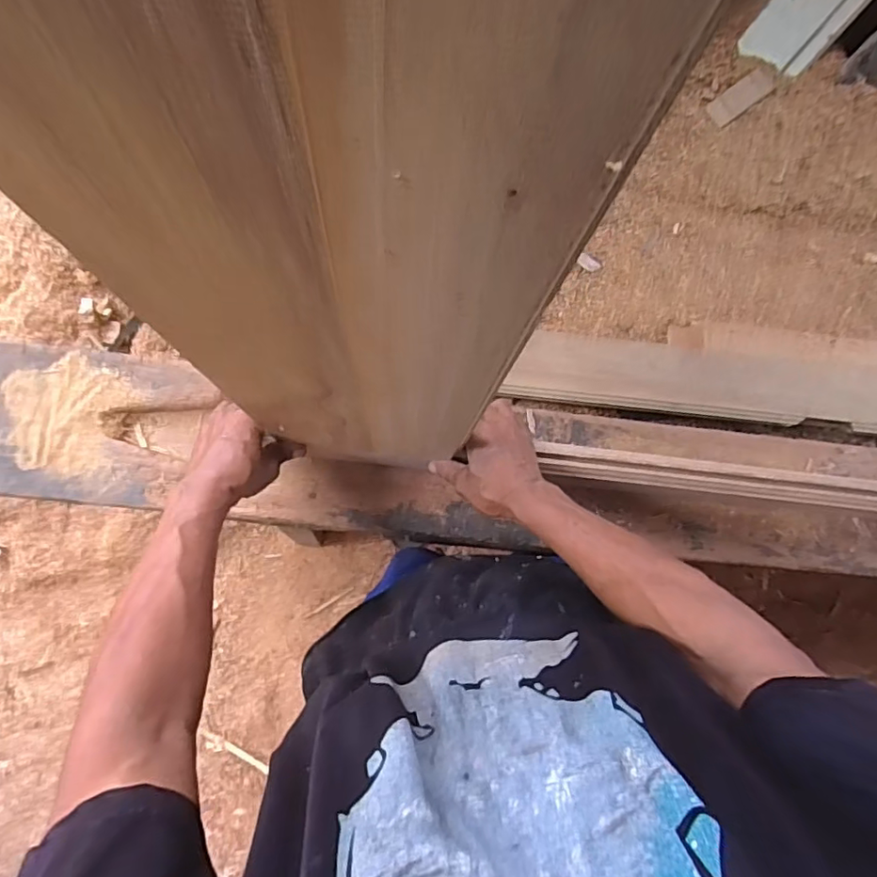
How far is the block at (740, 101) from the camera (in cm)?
95.3
